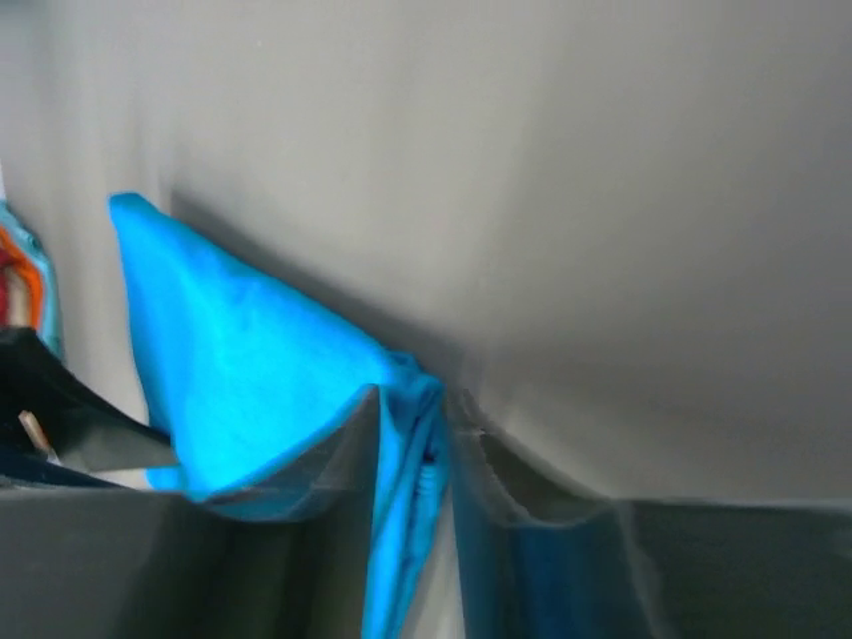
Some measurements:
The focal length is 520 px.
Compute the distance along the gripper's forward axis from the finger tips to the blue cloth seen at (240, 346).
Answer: Around 4.3 cm to go.
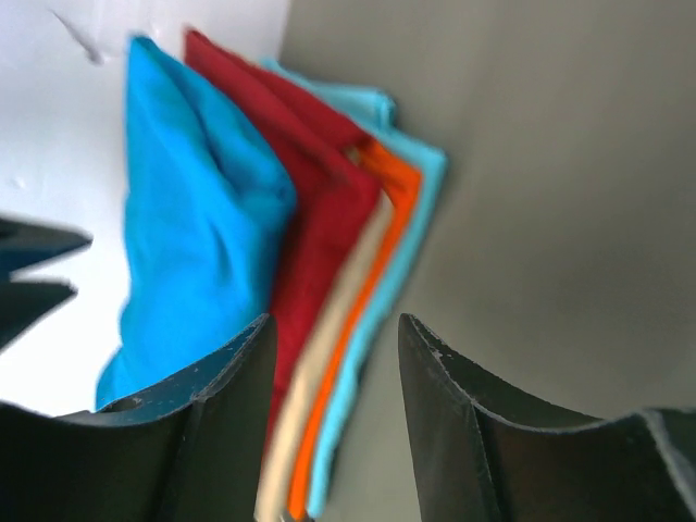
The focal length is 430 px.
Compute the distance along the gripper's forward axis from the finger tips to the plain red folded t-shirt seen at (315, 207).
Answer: Around 3.8 cm to go.
